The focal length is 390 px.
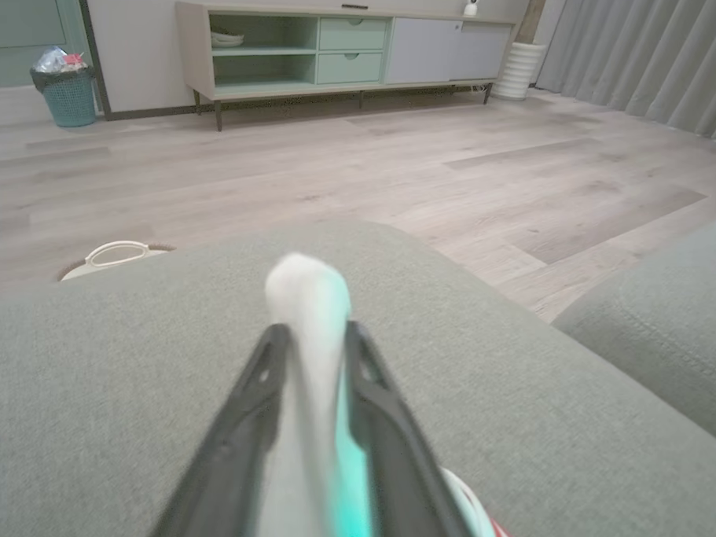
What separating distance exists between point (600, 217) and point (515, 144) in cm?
81.3

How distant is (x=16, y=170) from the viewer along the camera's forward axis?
132.1 centimetres

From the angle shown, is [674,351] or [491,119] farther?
[491,119]

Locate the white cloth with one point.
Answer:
(310,305)

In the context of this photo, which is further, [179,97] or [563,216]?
[179,97]

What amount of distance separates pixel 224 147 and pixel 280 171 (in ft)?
1.15

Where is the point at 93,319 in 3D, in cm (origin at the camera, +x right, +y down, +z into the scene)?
(-20.4, 3.9, 27.4)

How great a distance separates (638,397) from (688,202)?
74.24 inches

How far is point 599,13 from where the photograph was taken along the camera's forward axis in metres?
3.22

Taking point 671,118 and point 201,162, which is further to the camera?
point 671,118

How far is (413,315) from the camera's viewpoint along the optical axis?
32.0 centimetres

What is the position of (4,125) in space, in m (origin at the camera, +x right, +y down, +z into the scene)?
(-1.718, -0.711, 1.715)

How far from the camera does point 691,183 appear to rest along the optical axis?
195.2 centimetres

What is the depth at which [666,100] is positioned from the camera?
3.00 m

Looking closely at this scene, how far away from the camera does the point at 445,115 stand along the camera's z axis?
2.52m

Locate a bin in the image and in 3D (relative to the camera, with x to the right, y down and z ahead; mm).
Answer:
[65, 92], at (-1303, -796, 1631)

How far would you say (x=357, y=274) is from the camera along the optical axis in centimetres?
36.4

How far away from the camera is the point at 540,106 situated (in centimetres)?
305.3

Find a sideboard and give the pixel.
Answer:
(348, 49)

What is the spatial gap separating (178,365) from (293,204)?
3.677ft
